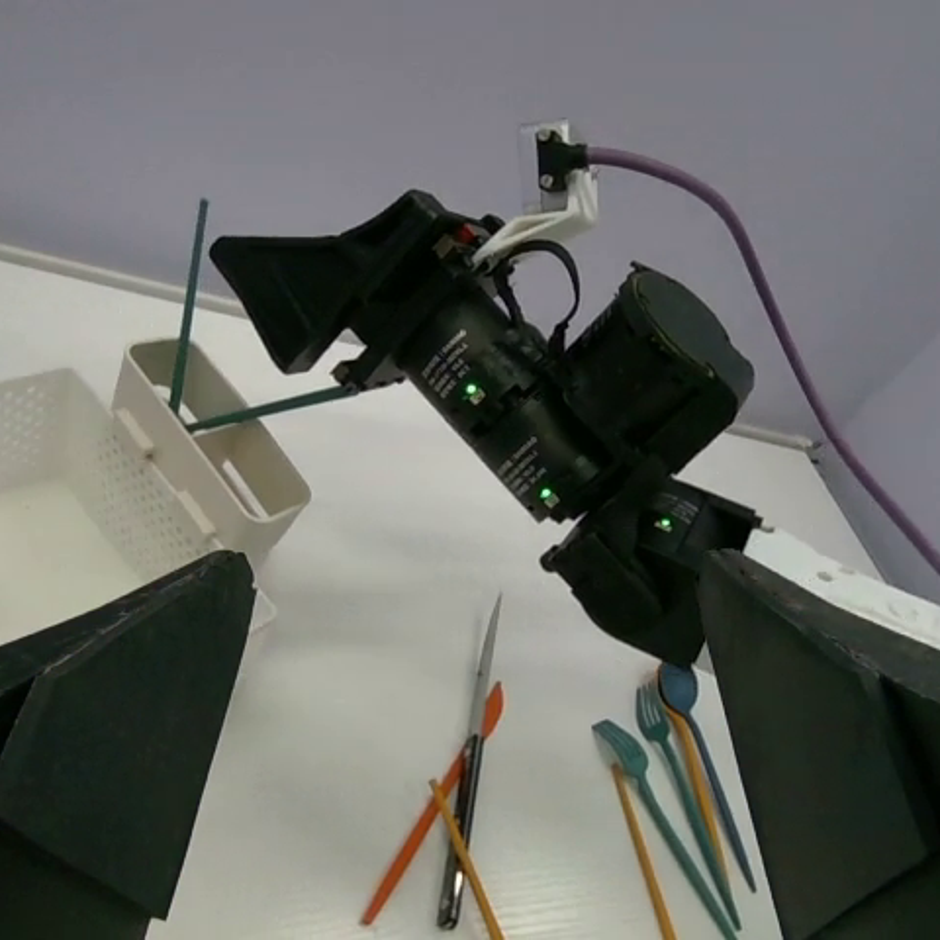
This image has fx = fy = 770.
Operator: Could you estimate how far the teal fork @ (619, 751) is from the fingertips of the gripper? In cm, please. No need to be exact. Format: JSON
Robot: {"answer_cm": 45}
